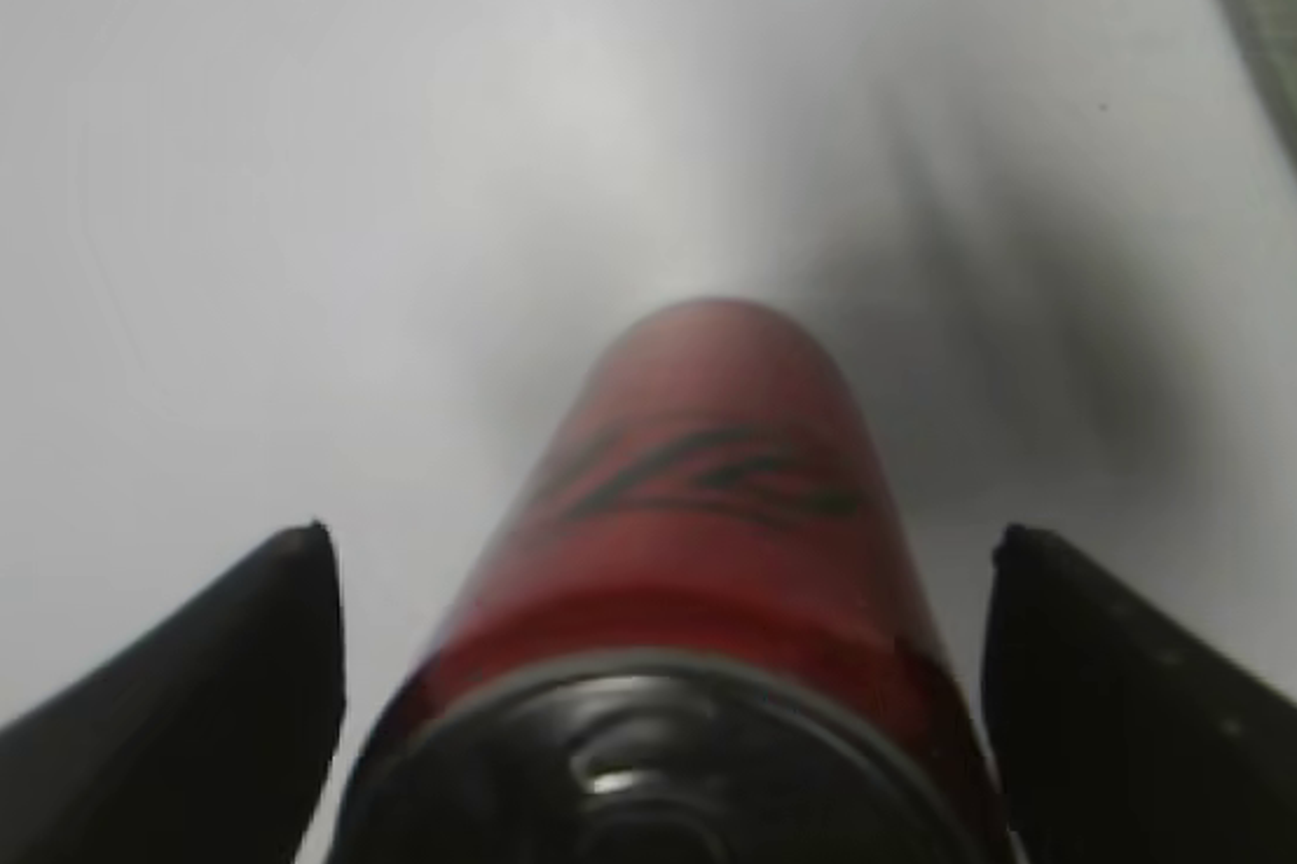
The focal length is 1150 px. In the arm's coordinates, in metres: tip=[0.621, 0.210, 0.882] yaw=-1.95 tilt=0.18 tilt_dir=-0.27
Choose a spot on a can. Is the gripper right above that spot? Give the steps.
Can: pixel (682, 696)
Spot straight below the gripper: (653, 609)
Error right in the picture ~ 0.001 m
Error up in the picture ~ 0.010 m, ignoring height (the point only appears below the landing spot because of the viewpoint)
Picture right, in the arm's axes = (cos(yaw), sin(yaw)) = (cos(-1.95), sin(-1.95)) = (-0.370, -0.929)
Picture up, in the arm's axes = (-sin(yaw), cos(yaw)) = (0.929, -0.370)
Move = error right * picture right + error up * picture up = 0.001 * (-0.370, -0.929) + 0.010 * (0.929, -0.370) = (0.009, -0.005) m
Goal = tip + move = (0.621, 0.210) + (0.009, -0.005) = (0.630, 0.205) m
Length of the move = sqrt(0.009**2 + (-0.005)**2) = 0.010 m
Lined up (within 0.02 m)? 0.010 < 0.02, so yes
